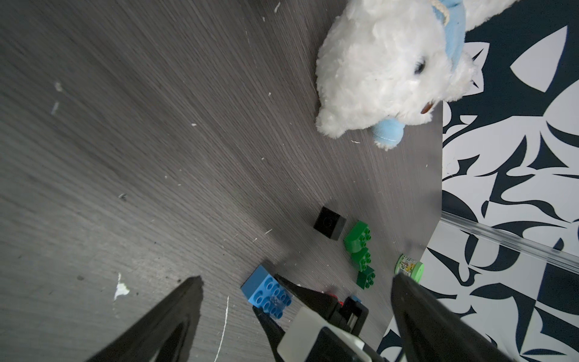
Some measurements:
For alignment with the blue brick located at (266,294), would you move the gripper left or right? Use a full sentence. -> Relative to my fingers, the blue brick located at (266,294) is on my left.
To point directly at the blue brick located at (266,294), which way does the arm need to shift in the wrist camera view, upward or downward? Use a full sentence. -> In the gripper's camera frame, the direction toward the blue brick located at (266,294) is down.
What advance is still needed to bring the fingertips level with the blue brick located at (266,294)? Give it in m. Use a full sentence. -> The remaining forward travel before the fingers are even with the blue brick located at (266,294) is 0.082 meters.
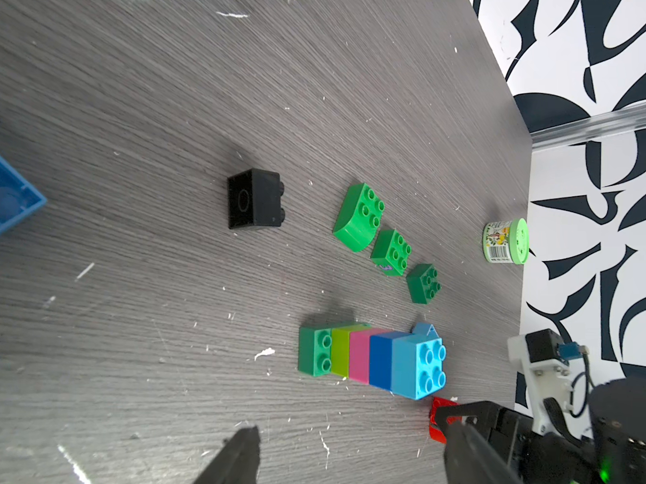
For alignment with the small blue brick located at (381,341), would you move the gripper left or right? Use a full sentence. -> Relative to my fingers, the small blue brick located at (381,341) is on my right.
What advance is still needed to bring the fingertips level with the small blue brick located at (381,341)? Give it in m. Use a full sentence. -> The remaining forward travel before the fingers are even with the small blue brick located at (381,341) is 0.107 meters.
